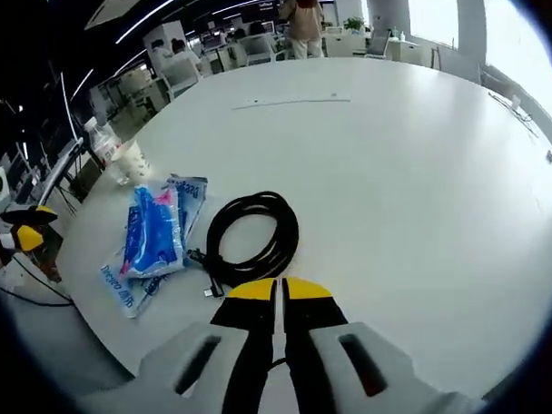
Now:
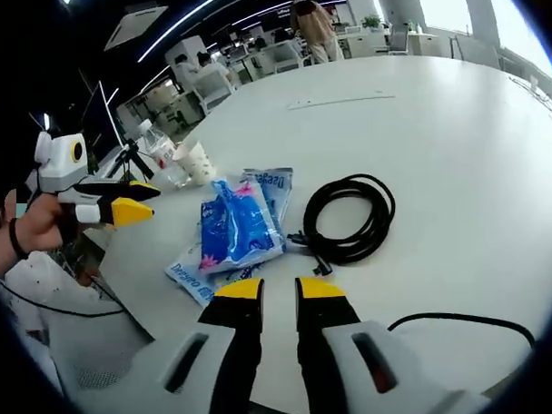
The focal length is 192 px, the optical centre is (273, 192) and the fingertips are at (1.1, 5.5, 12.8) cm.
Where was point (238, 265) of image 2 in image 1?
[142, 275]
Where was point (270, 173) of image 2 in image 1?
[187, 182]
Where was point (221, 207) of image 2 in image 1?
[143, 213]
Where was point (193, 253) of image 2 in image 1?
[119, 257]
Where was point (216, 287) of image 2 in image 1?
[134, 291]
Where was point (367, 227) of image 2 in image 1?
[268, 251]
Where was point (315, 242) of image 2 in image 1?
[211, 262]
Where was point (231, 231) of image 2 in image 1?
[141, 241]
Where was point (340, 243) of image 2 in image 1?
[237, 267]
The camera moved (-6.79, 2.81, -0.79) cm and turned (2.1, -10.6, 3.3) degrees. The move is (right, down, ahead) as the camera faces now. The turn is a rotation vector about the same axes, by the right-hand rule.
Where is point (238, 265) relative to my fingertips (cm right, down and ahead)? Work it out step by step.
Match in image 1: (142, 275)
Lens distortion: too large to triangulate
Depth ~ 18.0 cm
Right of the camera ~ -3.5 cm
Down from the camera ~ 7.3 cm
Offset = (right, down, depth) - fingertips = (-3.5, 7.3, 18.0) - (1.1, 5.5, 12.8) = (-4.6, 1.8, 5.2) cm
Is that point where the fingertips would close? no
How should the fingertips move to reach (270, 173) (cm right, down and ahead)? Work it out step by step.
Match in image 1: (187, 182)
Lens distortion: too large to triangulate
Depth ~ 27.9 cm
Right of the camera ~ -0.6 cm
Down from the camera ~ -2.7 cm
Offset = (right, down, depth) - fingertips = (-0.6, -2.7, 27.9) - (1.1, 5.5, 12.8) = (-1.7, -8.2, 15.1) cm
Is that point where the fingertips would close? no
